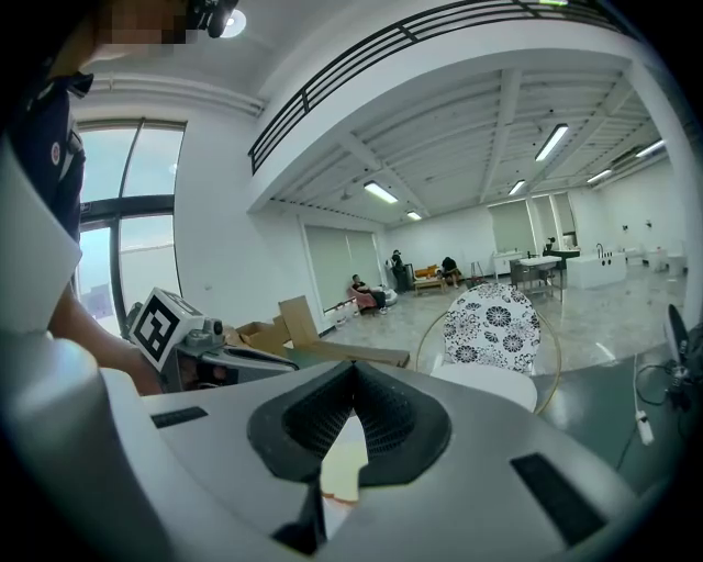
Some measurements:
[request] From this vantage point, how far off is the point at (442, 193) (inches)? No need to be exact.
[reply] 150
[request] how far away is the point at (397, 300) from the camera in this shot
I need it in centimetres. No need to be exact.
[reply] 473
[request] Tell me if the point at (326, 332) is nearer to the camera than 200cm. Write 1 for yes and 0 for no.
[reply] 0
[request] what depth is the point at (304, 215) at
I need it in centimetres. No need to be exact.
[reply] 340
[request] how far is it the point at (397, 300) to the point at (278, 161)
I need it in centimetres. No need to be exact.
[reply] 426
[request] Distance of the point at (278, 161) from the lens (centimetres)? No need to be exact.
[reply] 177
